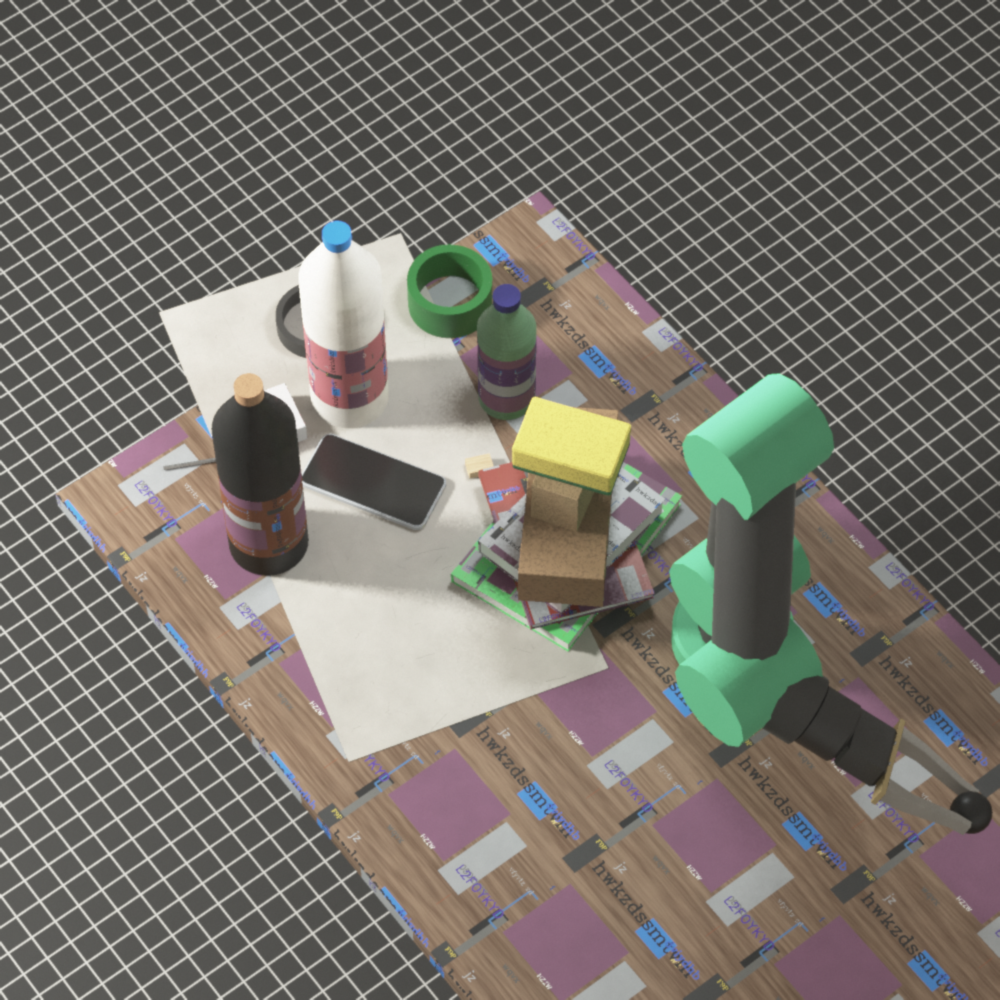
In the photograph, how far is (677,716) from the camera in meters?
3.32

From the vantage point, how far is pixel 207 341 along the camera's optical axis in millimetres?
3569

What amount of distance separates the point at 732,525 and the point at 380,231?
163.9 centimetres

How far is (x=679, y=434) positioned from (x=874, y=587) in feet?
0.94

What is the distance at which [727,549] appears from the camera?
3.04 metres

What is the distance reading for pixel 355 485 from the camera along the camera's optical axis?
3459mm

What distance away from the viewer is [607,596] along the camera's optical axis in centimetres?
336.1

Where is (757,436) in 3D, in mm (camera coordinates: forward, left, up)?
(2975, -245, 60)

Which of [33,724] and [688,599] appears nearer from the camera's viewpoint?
[688,599]

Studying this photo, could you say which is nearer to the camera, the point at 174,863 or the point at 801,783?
the point at 801,783

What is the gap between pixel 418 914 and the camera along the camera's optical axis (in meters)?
3.20

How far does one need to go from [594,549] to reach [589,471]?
107 mm

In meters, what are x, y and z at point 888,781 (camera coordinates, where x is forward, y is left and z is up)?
(3.081, -0.383, -0.277)

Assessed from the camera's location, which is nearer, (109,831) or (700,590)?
(700,590)

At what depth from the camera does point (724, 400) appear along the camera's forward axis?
11.567 feet

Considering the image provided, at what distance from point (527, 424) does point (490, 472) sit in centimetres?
20.0

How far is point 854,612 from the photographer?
3384mm
